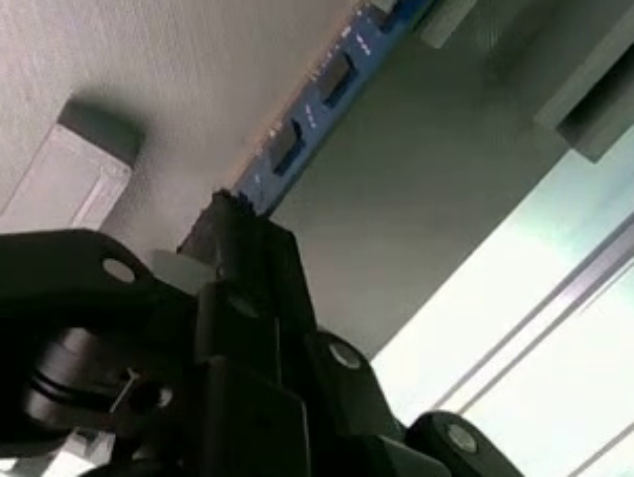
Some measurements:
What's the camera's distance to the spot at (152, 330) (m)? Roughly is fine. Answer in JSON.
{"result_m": 0.11}

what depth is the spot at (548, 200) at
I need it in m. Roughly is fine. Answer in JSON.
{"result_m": 0.19}

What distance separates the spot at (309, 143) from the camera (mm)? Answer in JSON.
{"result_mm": 153}

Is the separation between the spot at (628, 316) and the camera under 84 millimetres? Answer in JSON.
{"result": false}

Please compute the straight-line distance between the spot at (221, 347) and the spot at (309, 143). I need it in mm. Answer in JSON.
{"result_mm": 57}

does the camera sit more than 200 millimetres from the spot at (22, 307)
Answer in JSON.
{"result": false}

